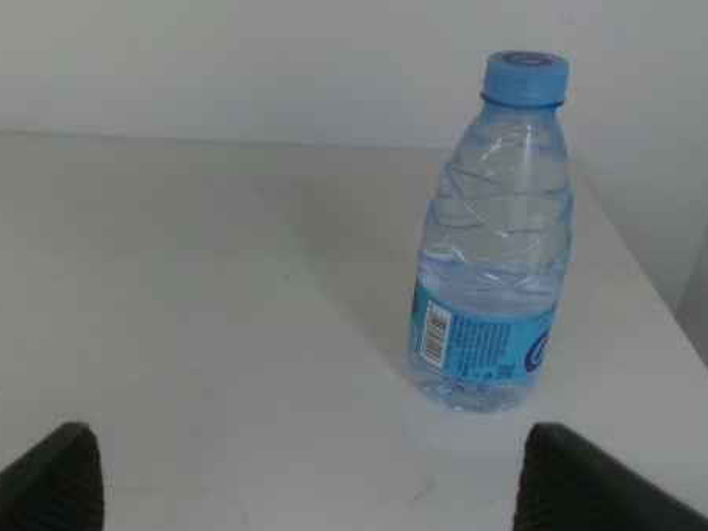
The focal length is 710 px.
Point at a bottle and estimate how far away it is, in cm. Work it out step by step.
Location: (497, 228)
Edge pixels: (465, 410), (529, 52)
Size in the image = √((529 − 465)² + (410 − 52)²) = 364 px
Actual size ≈ 16.3 cm
Distance = focal length × actual size ÷ size in the image = 710 × 16.3 ÷ 364 = 31.8 cm
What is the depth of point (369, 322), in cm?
41.0
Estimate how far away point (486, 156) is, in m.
0.291
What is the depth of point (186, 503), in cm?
29.8
